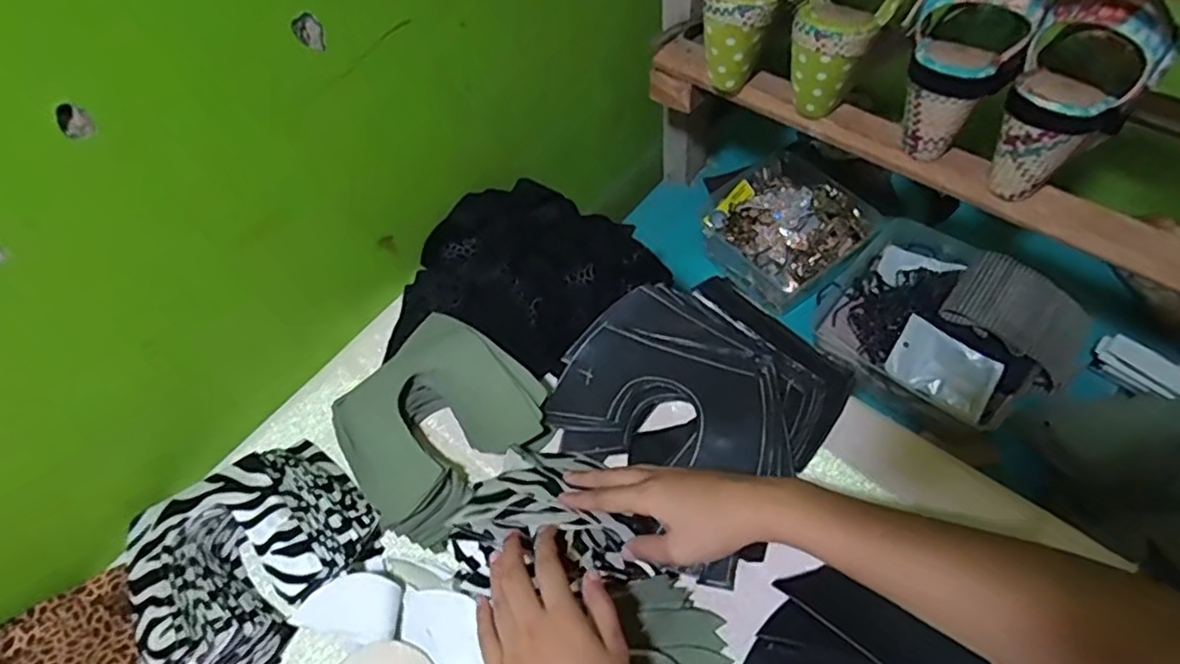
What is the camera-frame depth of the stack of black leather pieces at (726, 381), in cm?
55.0
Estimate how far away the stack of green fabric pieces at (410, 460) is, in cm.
56.0
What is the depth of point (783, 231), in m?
0.739
